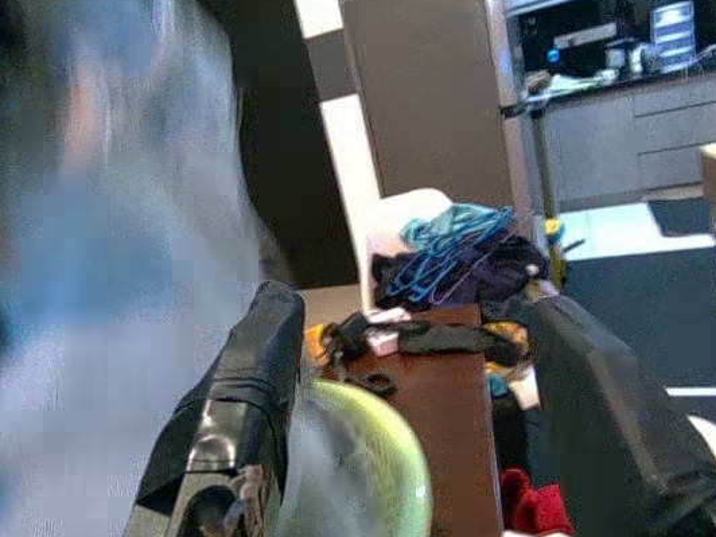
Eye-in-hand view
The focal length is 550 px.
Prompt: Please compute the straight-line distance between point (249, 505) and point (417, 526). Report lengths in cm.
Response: ~25.4 cm

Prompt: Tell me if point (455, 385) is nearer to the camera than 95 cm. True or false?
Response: true

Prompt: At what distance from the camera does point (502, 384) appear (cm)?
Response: It's roughly 107.1 cm from the lens.

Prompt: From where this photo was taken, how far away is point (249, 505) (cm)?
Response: Looks like 6.3 cm.

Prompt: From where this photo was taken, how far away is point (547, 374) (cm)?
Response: The camera is 9.8 cm from point (547, 374).

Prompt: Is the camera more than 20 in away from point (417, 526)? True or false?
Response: false

